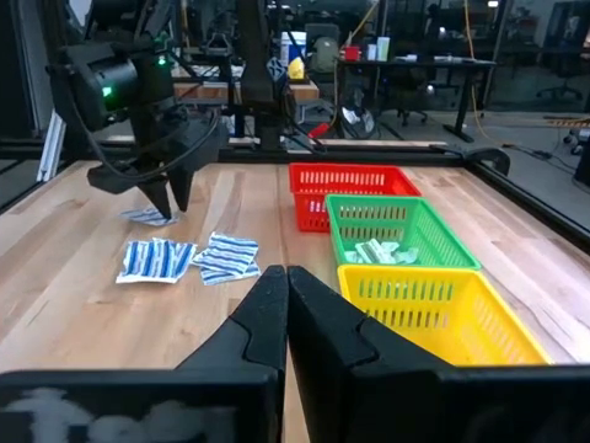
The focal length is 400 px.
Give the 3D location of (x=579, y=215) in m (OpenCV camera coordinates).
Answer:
(1.742, -0.034, 2.625)

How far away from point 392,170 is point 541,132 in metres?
4.612

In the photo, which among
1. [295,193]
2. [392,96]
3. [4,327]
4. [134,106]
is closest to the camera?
[4,327]

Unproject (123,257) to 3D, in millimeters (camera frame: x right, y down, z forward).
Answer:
(-186, 39, 420)

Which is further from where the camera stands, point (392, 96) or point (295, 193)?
point (392, 96)

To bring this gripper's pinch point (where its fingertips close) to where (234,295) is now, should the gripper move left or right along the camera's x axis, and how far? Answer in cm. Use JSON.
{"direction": "left", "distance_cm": 5.7}

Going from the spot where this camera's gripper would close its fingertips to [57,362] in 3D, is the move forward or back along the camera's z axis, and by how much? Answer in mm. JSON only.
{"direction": "forward", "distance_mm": 173}

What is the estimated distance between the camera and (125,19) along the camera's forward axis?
1.229 ft

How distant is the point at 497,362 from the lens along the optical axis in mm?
285

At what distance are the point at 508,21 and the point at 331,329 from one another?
501.4 cm

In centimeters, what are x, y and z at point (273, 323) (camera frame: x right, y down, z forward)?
(-0.4, 1.9, 7.4)

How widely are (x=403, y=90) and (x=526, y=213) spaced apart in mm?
3946

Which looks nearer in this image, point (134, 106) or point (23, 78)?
point (134, 106)

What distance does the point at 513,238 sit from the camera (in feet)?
1.707

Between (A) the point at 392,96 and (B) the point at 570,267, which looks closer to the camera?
(B) the point at 570,267

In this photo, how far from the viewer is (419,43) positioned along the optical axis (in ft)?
13.413

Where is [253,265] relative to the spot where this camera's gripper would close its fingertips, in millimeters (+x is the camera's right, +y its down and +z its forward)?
(-44, 28, 311)

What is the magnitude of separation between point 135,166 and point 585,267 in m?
0.506

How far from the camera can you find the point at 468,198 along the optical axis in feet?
2.087

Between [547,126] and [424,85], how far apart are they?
1.486 meters

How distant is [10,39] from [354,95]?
3.178 m

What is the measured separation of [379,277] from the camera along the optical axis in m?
0.324

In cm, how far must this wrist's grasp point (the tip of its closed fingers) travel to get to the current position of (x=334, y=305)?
2.8

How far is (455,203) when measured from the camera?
0.613 metres

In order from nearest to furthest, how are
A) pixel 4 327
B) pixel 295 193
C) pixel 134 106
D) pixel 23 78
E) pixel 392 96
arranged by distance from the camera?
pixel 4 327
pixel 134 106
pixel 295 193
pixel 23 78
pixel 392 96

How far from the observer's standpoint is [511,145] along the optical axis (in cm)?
393.8

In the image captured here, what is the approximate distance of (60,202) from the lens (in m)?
0.541
